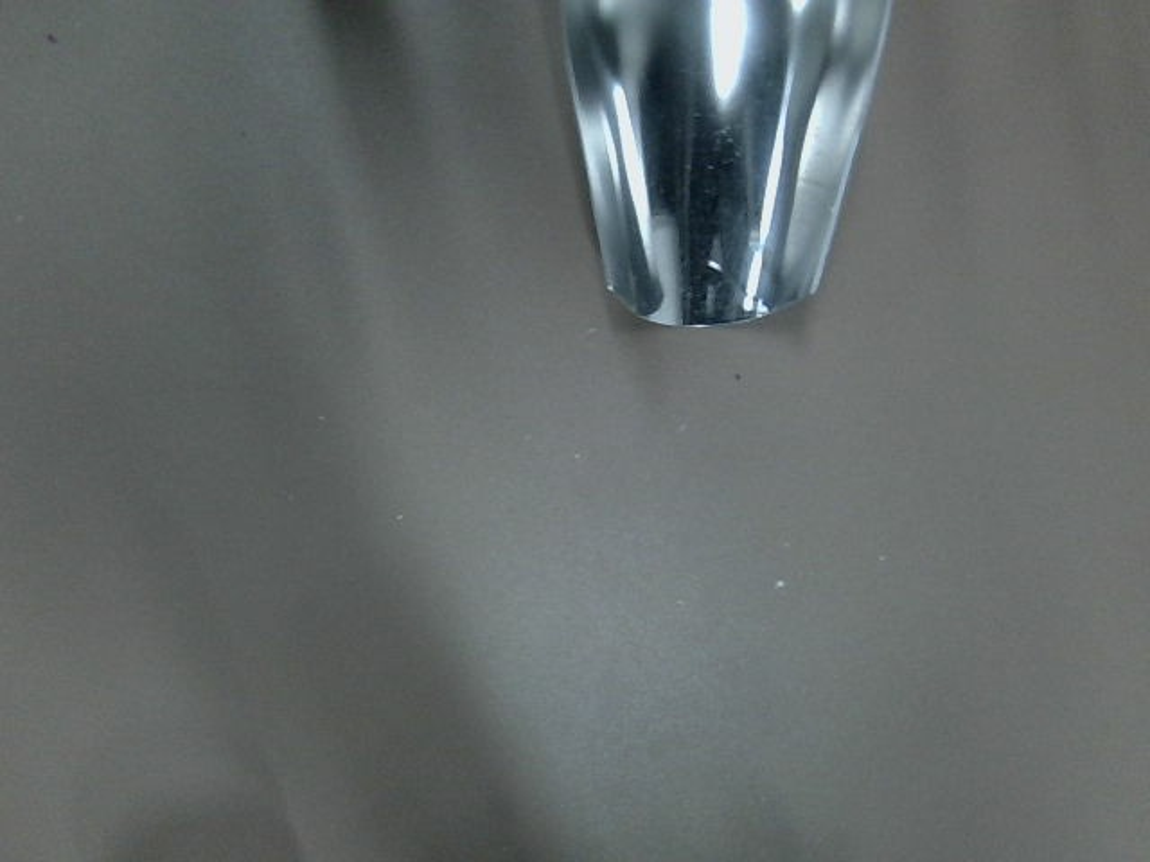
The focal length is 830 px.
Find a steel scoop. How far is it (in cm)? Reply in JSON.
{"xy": [719, 160], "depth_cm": 26.4}
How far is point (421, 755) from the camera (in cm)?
31.2
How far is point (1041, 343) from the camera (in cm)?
30.6
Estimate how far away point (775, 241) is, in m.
0.271
